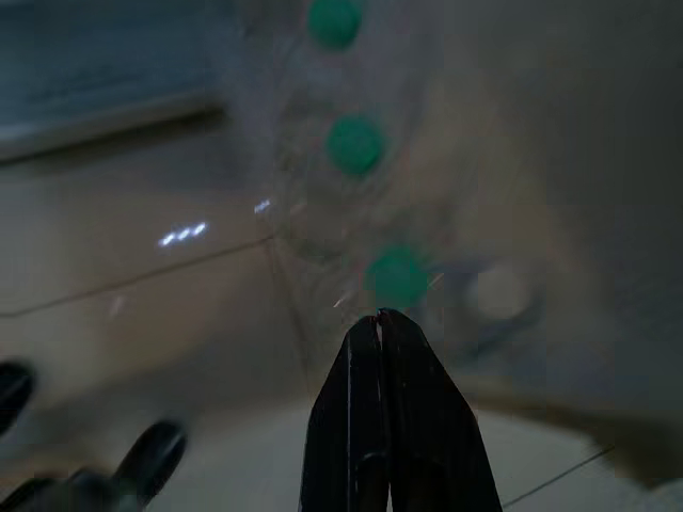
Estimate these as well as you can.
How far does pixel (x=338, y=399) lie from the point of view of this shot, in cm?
7.7 cm
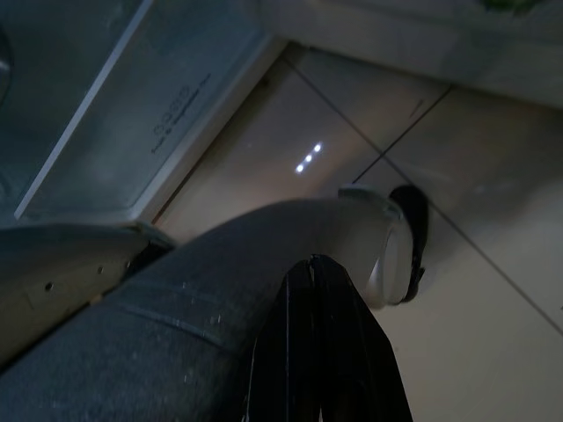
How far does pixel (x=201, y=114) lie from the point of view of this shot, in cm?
64.9 cm
